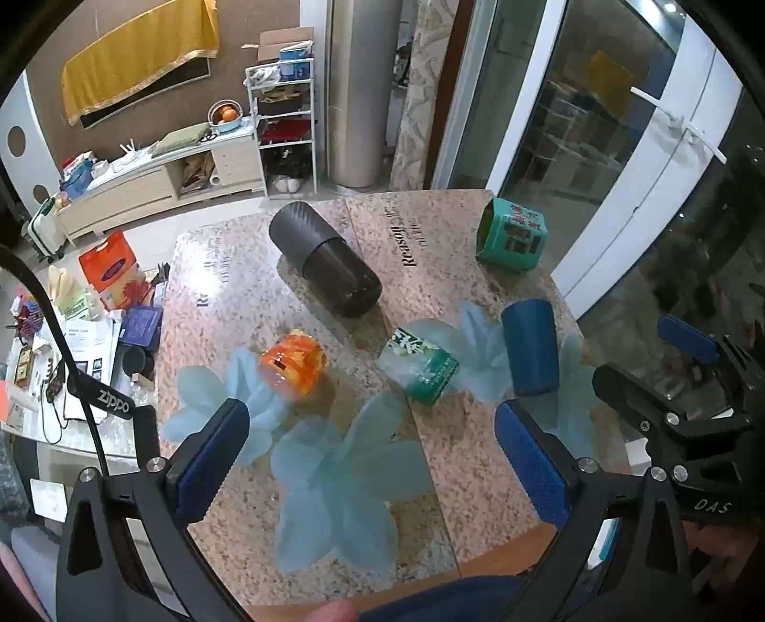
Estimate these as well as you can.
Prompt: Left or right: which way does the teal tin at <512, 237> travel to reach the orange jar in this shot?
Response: left

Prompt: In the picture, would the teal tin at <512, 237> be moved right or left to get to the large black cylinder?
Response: left

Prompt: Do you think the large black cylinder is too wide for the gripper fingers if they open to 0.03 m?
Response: yes

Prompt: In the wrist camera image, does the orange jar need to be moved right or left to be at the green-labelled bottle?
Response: right

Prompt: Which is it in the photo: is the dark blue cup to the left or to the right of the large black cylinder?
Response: right

